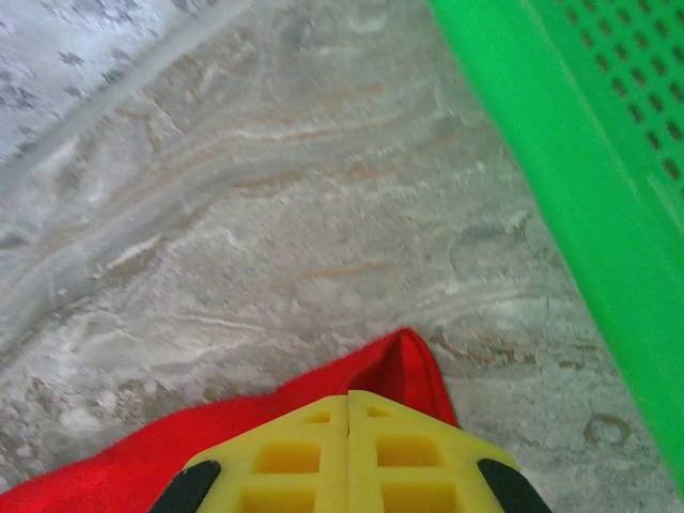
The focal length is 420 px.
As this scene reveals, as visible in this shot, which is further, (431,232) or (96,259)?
(96,259)

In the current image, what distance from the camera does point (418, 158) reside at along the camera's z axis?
7.39 inches

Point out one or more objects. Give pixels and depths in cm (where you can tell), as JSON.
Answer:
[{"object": "red cloth", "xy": [412, 368], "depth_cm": 17.2}, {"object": "green mesh basket", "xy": [577, 159]}]

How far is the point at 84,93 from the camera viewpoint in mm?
321

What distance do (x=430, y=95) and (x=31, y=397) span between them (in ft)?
1.08

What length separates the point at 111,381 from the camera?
0.846 ft

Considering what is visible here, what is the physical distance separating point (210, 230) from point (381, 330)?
116 mm

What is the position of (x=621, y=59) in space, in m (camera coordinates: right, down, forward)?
(0.099, -0.070, 0.147)

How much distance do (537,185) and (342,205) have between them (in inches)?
3.38

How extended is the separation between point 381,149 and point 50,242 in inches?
10.17

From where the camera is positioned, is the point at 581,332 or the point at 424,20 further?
the point at 424,20

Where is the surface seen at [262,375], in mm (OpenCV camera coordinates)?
(-41, 60, 211)

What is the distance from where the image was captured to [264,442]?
2.77 inches

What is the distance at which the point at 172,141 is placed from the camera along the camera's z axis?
0.26 m

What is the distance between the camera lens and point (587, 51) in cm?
15.2

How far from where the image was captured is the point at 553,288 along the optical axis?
0.16 meters

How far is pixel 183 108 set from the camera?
0.26 meters

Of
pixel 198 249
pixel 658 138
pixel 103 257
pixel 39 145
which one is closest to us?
pixel 658 138
